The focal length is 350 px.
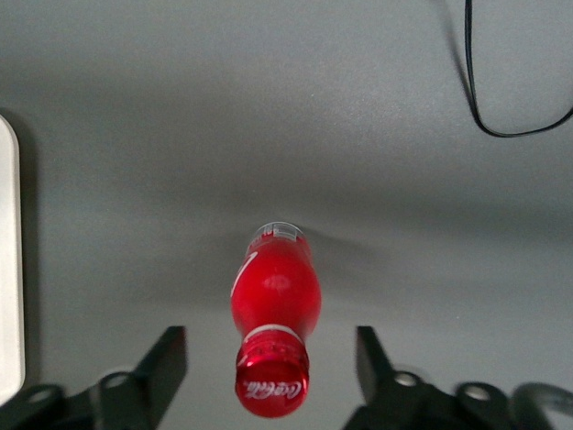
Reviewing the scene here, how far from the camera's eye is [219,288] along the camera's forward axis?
308mm

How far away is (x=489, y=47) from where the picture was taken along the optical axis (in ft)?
0.923

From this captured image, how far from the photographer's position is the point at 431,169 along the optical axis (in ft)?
0.969

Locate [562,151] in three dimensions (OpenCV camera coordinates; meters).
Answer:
(0.233, -0.054, 0.295)

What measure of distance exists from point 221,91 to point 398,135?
14.8 centimetres

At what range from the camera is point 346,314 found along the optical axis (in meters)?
0.313

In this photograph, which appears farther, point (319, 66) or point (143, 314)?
point (143, 314)

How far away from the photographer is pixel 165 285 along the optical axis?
0.307 m

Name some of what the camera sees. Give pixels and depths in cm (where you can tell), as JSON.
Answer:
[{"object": "coke bottle", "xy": [276, 300], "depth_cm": 16.8}, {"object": "black cable", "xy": [476, 109]}, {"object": "cream-white tray", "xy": [1, 262], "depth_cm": 29.9}]

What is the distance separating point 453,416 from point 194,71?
0.913ft

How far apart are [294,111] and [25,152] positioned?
223 mm

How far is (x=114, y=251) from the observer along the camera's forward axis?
11.87 inches

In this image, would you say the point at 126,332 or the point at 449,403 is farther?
the point at 126,332

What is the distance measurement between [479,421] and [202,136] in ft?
0.856

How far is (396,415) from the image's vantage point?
7.9 cm

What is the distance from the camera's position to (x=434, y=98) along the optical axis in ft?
0.941

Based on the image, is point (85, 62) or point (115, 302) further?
point (115, 302)

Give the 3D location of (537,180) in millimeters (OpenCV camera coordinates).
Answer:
(215, -30, 298)
